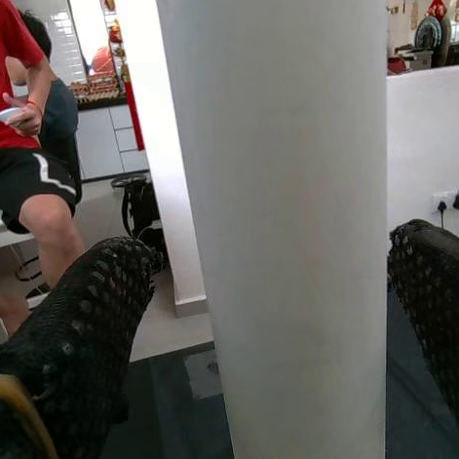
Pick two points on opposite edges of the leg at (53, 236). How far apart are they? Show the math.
Actual size ≈ 9.3 cm
Edges: (38, 243), (75, 227)
Size in pixels = sqrt((75 - 38)^2 + (243 - 227)^2) = 40 px
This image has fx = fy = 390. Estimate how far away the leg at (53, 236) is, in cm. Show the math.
Depth = focal length * actual size / size in pixels = 390 * 9.3 / 40 = 90.7 cm
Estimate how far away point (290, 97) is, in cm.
6.5
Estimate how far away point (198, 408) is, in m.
0.323
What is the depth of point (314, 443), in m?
0.085
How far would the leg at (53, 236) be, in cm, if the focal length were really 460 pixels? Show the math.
Depth = focal length * actual size / size in pixels = 460 * 9.3 / 40 = 107.0 cm
